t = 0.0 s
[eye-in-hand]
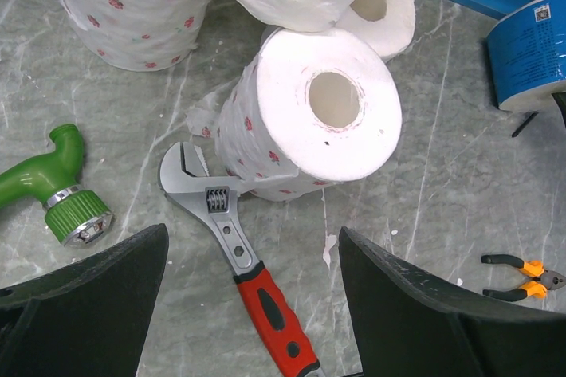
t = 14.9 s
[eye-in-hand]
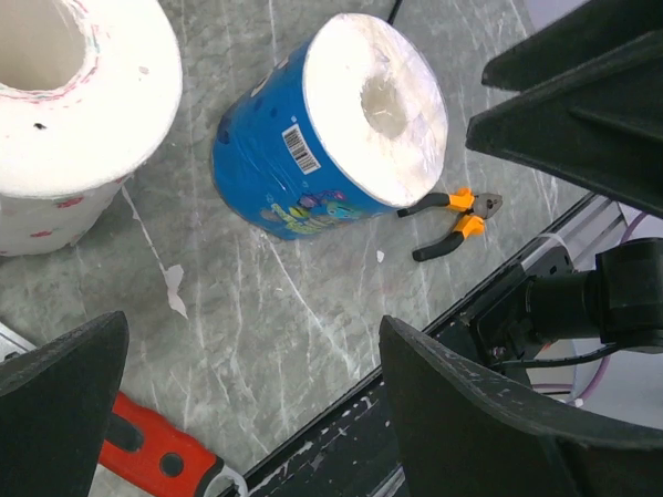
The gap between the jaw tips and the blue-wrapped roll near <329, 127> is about 130 millimetres.
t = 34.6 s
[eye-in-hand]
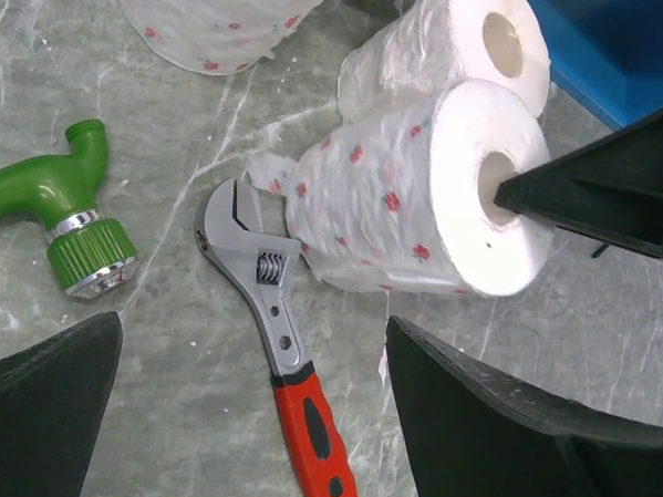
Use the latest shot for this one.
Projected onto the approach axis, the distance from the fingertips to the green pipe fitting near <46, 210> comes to 79 millimetres.
